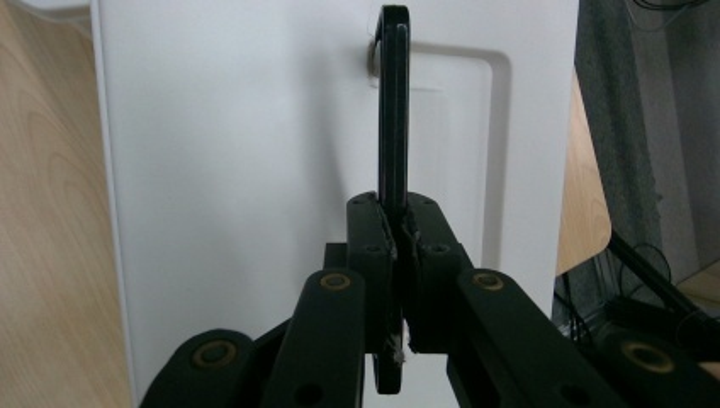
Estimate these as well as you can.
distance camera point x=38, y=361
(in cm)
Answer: Roughly 26.3 centimeters
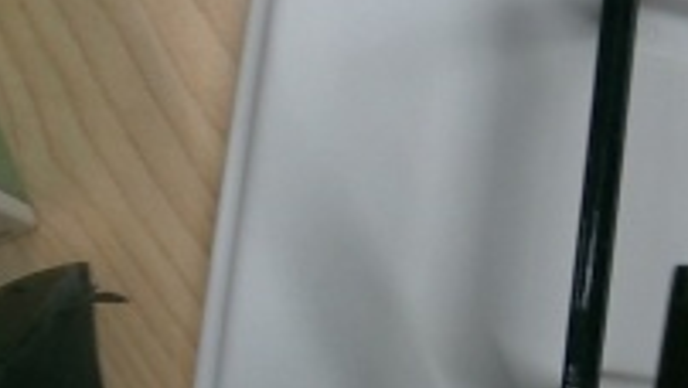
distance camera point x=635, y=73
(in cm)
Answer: Roughly 19.1 centimeters
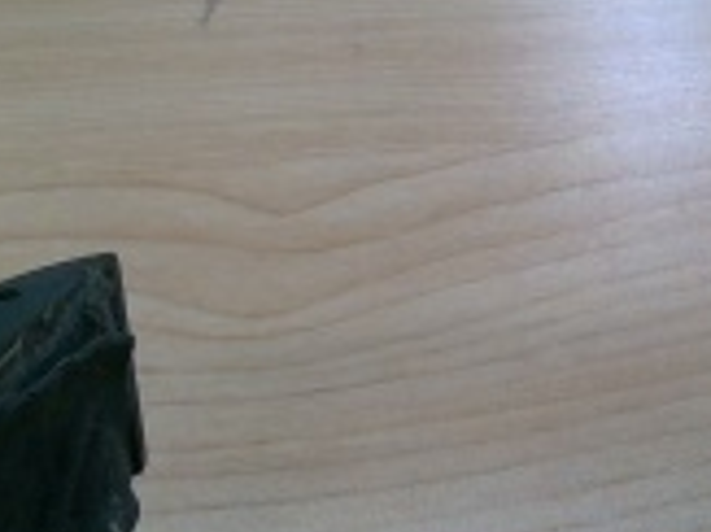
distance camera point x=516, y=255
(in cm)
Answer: Roughly 16.6 centimeters
